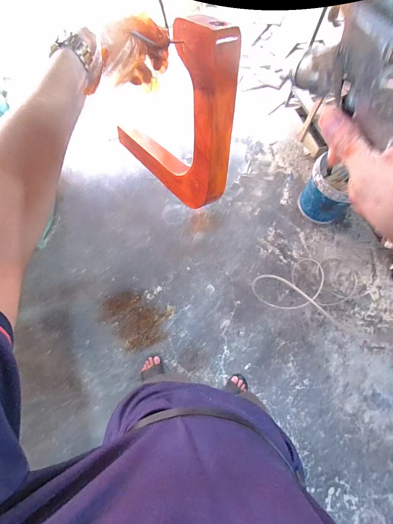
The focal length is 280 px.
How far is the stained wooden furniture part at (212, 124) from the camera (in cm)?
57.3
